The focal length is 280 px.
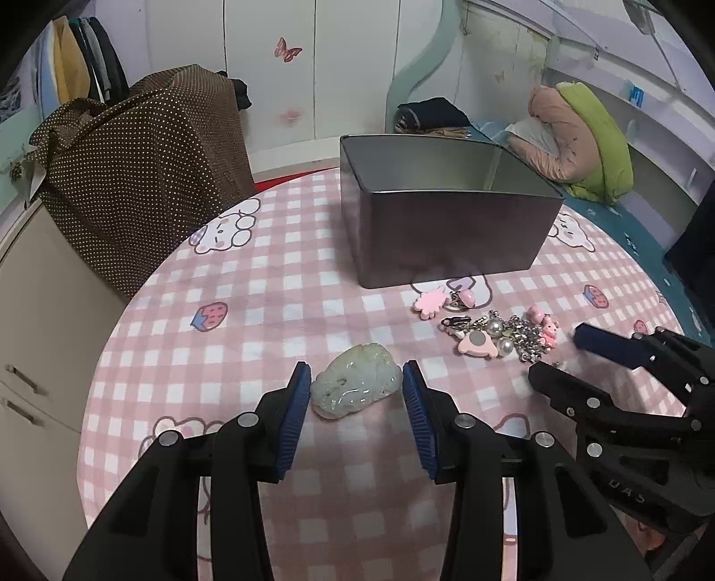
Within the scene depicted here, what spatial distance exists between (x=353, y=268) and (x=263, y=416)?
0.125 m

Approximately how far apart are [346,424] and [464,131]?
4.798 feet

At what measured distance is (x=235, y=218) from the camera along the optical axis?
0.226 meters

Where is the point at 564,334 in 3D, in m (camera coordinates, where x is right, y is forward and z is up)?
(0.144, 0.154, -0.025)

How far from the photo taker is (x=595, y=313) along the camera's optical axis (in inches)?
6.53

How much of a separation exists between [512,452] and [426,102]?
58.20 inches

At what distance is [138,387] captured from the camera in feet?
0.406

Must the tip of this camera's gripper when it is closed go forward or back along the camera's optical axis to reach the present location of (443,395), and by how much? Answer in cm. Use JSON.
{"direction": "back", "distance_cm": 3.7}

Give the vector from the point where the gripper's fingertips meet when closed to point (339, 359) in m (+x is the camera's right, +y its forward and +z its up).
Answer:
(-0.009, 0.002, 0.006)

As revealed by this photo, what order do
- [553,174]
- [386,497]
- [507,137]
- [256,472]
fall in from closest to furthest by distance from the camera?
1. [256,472]
2. [386,497]
3. [553,174]
4. [507,137]

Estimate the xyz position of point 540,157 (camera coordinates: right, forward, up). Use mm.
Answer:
(888, 1008, 694)

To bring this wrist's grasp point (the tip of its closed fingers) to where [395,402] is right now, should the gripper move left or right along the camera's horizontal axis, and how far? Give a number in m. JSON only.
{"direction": "right", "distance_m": 0.018}

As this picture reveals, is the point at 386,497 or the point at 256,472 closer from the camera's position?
the point at 256,472

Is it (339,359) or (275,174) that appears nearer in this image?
(339,359)

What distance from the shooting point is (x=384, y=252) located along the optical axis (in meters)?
0.154

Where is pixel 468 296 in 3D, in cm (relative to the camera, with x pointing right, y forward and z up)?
(6.7, 16.3, 0.2)

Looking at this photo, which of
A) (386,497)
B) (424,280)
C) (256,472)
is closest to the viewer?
(256,472)

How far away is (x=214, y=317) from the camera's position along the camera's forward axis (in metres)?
0.160

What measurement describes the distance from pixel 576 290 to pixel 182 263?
1.076 feet

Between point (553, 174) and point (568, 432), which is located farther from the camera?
point (553, 174)

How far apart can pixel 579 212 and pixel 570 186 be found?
0.709ft

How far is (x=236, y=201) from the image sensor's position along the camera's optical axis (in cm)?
69.8

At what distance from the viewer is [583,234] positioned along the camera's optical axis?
235 mm

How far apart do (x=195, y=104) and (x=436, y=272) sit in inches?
26.25

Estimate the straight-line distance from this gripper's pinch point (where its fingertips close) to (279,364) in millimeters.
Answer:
44

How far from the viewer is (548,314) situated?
15.7cm

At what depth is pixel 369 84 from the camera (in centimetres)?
107.1
